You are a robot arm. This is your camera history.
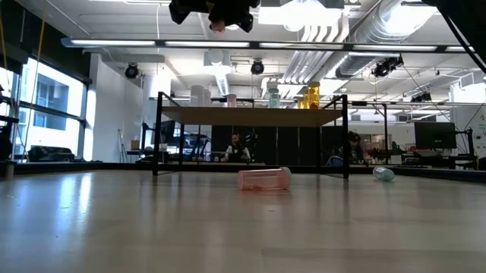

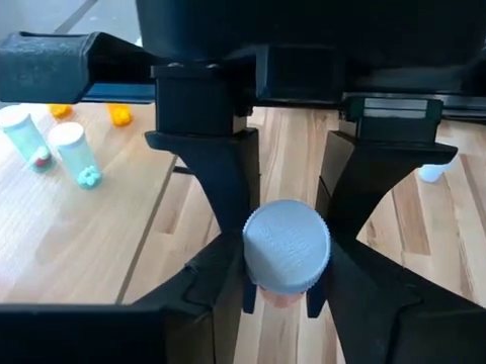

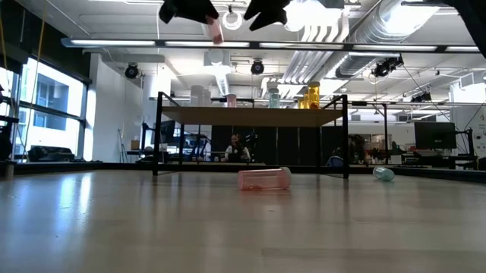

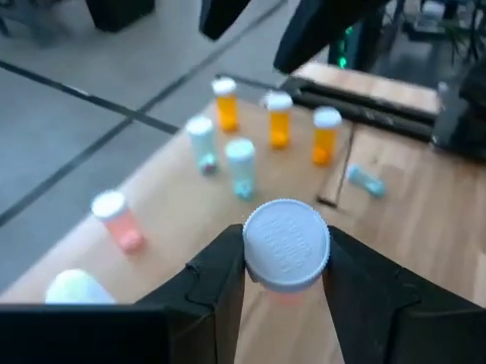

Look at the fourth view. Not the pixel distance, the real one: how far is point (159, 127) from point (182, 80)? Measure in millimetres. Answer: 543
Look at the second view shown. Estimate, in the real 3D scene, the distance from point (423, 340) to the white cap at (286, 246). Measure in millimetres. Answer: 43
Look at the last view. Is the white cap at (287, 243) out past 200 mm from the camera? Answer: no
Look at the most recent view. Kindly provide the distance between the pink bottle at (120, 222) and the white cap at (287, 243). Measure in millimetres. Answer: 216
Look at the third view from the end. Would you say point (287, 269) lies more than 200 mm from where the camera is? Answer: no
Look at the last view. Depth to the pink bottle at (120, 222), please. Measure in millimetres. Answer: 277
